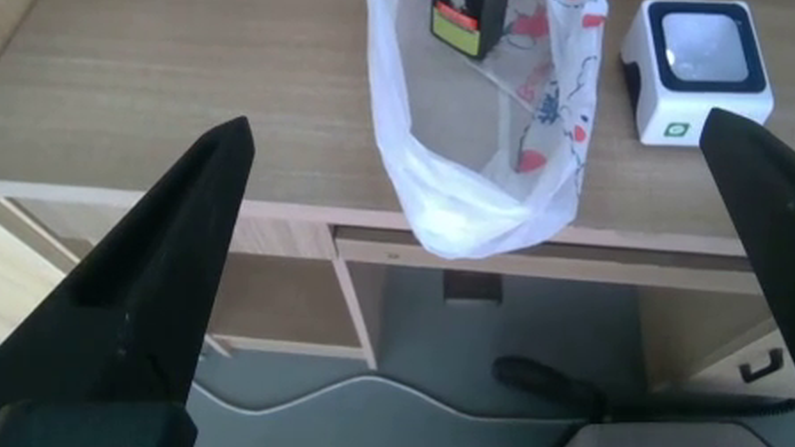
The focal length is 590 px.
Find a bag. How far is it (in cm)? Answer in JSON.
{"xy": [474, 183], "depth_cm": 35.2}
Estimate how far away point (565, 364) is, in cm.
102.2
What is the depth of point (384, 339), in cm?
104.7
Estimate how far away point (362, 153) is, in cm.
46.5
